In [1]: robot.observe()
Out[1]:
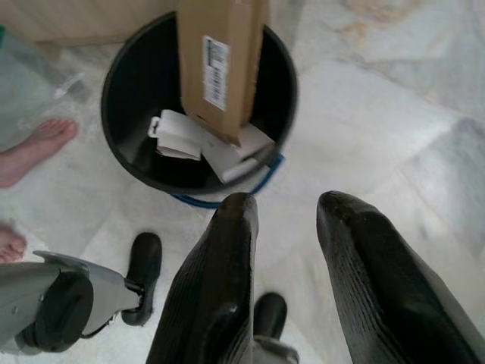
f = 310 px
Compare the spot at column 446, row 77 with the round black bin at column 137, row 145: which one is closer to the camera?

round black bin at column 137, row 145

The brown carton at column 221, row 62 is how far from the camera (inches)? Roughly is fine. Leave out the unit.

16

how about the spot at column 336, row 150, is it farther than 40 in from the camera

No.

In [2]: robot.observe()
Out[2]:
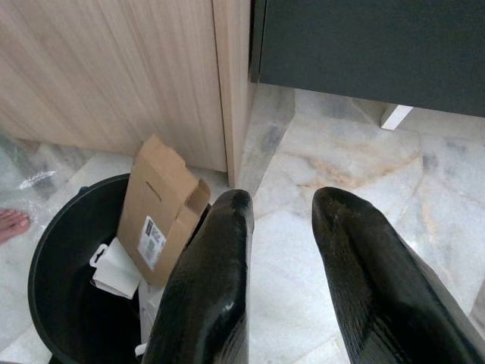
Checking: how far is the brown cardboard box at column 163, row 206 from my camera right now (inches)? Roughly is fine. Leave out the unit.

16

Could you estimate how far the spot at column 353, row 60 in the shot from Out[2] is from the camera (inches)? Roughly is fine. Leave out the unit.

23

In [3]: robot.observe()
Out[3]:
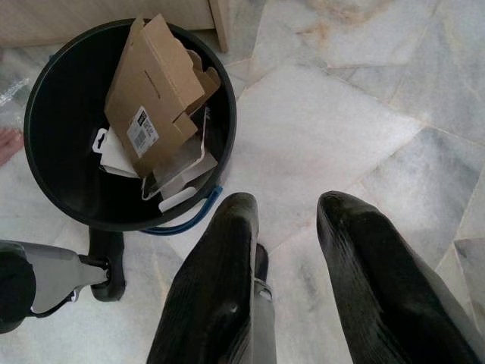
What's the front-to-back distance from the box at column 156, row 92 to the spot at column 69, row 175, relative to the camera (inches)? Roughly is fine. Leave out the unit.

4

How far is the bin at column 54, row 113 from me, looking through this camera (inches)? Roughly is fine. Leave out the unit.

18

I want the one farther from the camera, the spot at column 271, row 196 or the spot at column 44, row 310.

spot at column 271, row 196

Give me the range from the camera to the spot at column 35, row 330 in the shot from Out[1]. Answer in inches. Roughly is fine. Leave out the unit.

12

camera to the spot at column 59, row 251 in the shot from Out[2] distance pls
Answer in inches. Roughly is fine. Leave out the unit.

20

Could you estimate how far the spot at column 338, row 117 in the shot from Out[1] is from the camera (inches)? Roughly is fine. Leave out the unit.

28

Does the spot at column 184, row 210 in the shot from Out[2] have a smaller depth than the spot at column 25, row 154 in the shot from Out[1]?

Yes.

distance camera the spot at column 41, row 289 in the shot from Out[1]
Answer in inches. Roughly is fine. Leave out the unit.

12

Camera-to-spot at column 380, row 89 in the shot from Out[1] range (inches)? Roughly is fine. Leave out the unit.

28

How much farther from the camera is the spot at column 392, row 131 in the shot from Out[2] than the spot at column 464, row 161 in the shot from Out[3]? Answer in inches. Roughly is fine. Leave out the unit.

7

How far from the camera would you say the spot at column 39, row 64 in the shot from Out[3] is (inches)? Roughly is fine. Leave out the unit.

27

